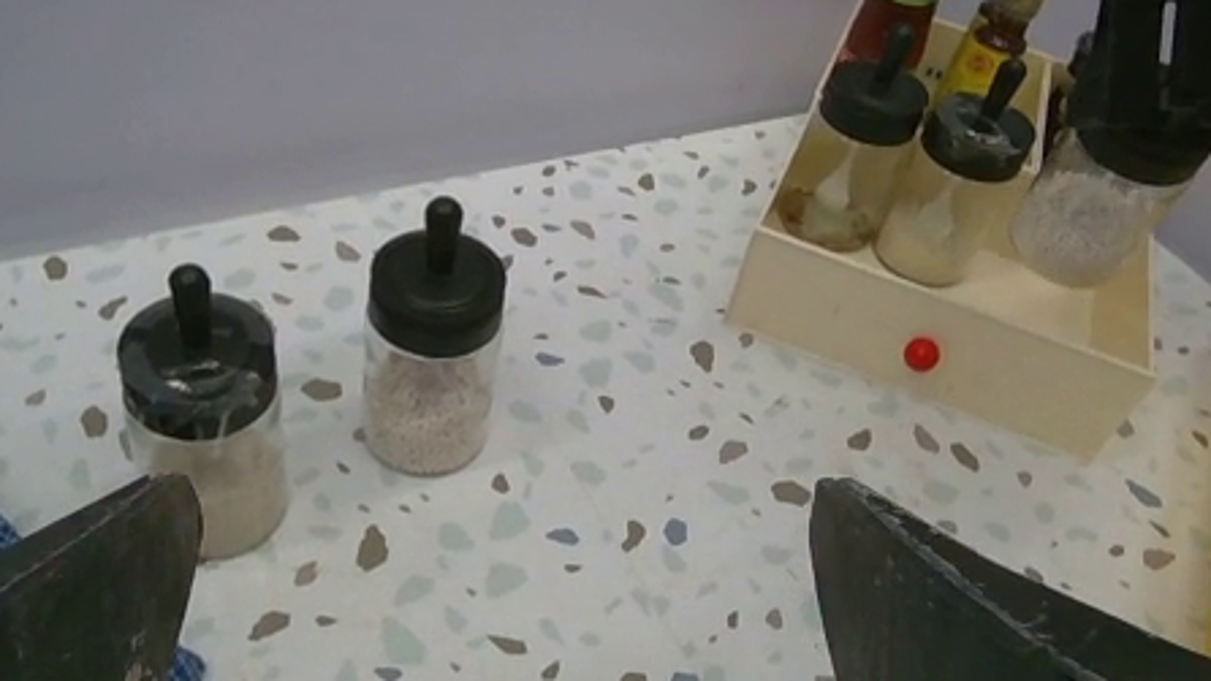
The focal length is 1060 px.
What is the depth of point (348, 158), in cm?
68.6
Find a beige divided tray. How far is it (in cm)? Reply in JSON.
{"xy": [1046, 362], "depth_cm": 56.9}
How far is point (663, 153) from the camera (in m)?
0.761
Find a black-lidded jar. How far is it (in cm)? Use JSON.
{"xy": [196, 351], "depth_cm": 41.7}
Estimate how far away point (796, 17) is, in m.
0.800
